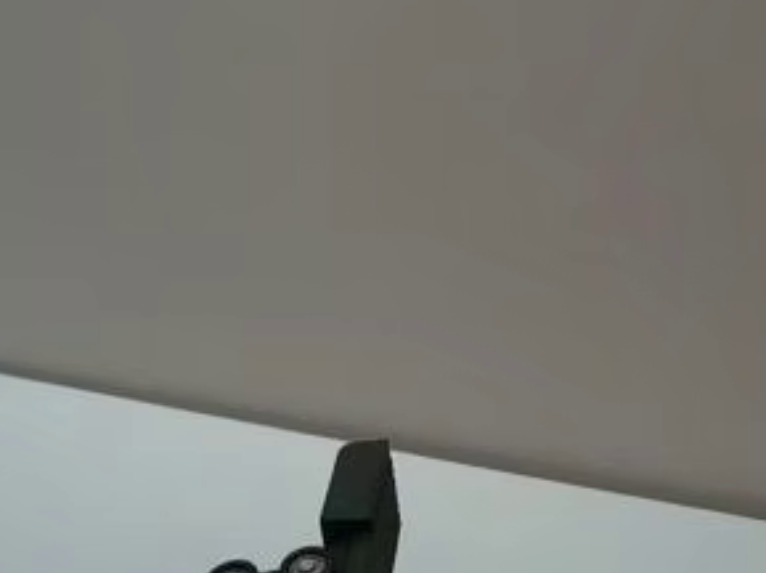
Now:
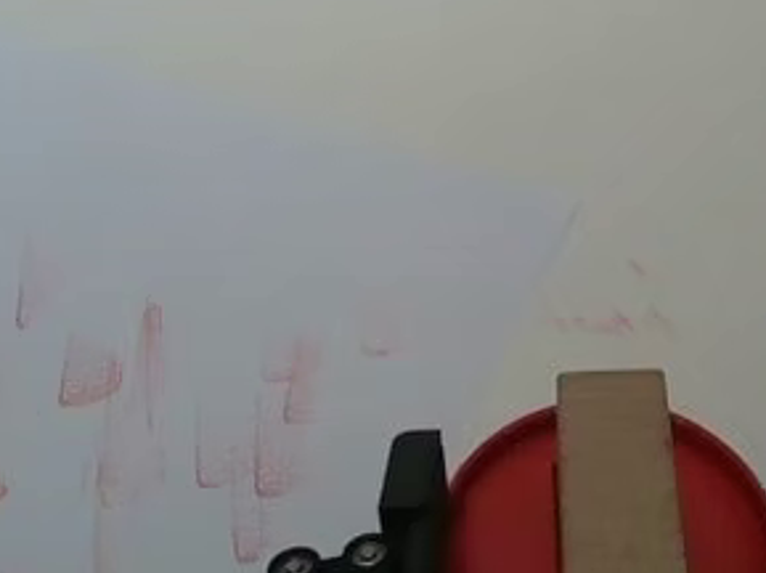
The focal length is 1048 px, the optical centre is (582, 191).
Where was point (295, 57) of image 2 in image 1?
out of view
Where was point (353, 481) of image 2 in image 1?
out of view
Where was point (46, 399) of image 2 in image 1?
out of view
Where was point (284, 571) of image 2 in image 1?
on the gripper
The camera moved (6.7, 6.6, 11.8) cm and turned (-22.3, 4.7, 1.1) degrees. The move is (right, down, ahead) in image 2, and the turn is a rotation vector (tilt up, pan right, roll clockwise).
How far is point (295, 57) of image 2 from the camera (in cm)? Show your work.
In image 1: out of view, so can't triangulate
Depth ≈ 30.5 cm
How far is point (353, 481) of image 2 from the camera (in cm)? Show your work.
In image 1: out of view, so can't triangulate
Depth ≈ 20.6 cm
